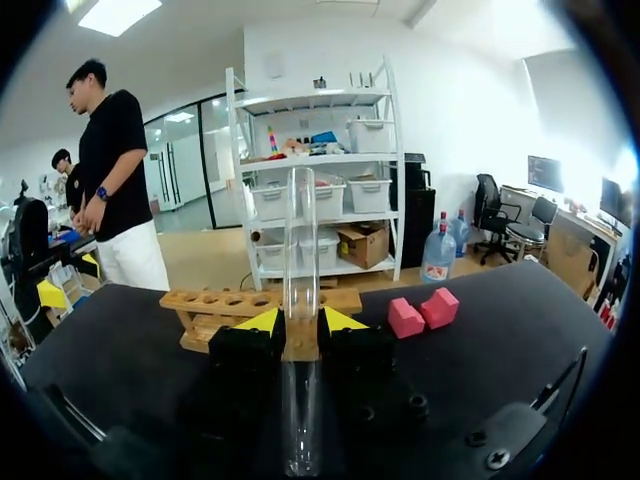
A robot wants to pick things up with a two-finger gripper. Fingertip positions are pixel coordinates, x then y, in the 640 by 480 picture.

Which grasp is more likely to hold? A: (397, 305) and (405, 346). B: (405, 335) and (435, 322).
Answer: A

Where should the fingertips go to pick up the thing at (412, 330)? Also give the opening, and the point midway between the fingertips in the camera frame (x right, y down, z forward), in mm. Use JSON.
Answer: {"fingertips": [[384, 335], [427, 317]], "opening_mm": 73, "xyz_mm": [135, 127, 240]}

